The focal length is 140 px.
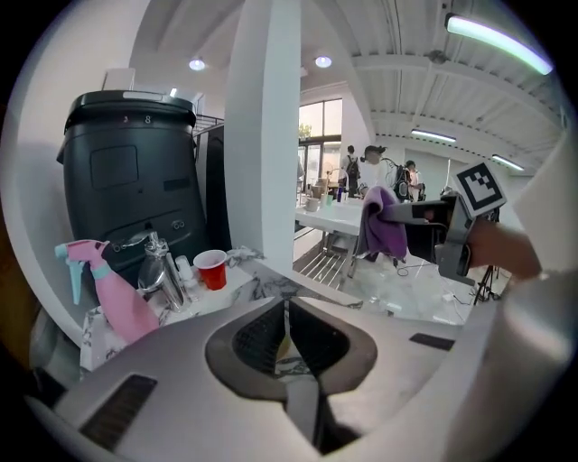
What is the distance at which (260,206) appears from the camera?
441 millimetres

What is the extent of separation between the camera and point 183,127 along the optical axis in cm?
38.7

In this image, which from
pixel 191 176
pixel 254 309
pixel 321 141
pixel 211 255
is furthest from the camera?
pixel 321 141

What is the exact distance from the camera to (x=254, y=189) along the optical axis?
1.442ft

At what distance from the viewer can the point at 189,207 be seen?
49.5cm

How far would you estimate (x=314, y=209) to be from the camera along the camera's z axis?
973 mm

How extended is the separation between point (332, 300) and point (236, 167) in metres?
0.519

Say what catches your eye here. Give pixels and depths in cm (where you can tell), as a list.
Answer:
- black bin (131, 180)
- cloth (383, 226): 19.3 cm

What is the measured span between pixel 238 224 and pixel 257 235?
12.5 centimetres

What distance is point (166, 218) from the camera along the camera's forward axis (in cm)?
41.2

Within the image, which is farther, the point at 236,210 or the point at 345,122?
the point at 345,122

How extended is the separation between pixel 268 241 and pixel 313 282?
27.8 centimetres

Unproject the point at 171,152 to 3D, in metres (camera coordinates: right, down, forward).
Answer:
(-0.426, -0.290, 0.372)

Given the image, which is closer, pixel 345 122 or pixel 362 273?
pixel 362 273

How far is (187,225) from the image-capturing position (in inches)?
19.58

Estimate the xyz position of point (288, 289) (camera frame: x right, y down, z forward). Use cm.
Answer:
(0.4, 13.1, 28.9)

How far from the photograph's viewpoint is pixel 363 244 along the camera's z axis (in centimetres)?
20.8

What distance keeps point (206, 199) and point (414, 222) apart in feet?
3.123
